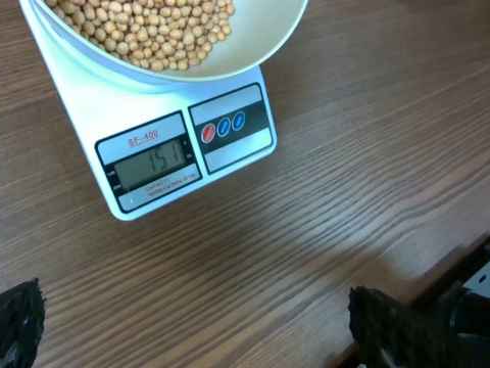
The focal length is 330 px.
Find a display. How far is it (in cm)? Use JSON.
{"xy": [144, 168], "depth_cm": 24.0}
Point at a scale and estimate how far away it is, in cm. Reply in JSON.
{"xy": [170, 134], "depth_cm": 24.3}
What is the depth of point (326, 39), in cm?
32.4
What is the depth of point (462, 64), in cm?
41.8
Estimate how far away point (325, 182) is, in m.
0.33
